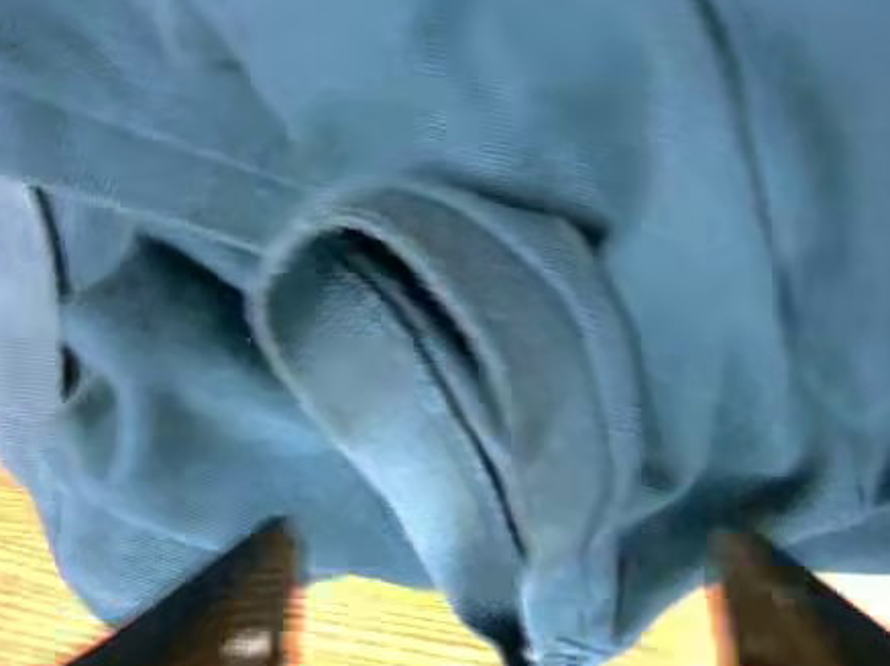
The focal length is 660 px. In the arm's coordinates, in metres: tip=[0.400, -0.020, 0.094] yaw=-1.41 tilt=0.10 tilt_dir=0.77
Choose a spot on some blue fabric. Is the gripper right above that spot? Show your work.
Blue fabric: pixel (477, 294)
Spot straight below the gripper: (523, 369)
Offset right in the picture ≈ -0.010 m
Offset up in the picture ≈ 0.018 m
Picture right, in the arm's axes = (cos(yaw), sin(yaw)) = (cos(-1.41), sin(-1.41)) = (0.160, -0.987)
Picture up, in the arm's axes = (-sin(yaw), cos(yaw)) = (0.987, 0.160)
Move = offset right × picture right + offset up × picture up = -0.010 × (0.160, -0.987) + 0.018 × (0.987, 0.160) = (0.016, 0.013) m
Target = tip + move = (0.400, -0.020) + (0.016, 0.013) = (0.416, -0.007) m
Distance to move = √(0.016² + 0.013²) = 0.021 m
Lined up (within 0.02 m)? 0.021 ≥ 0.02, so no
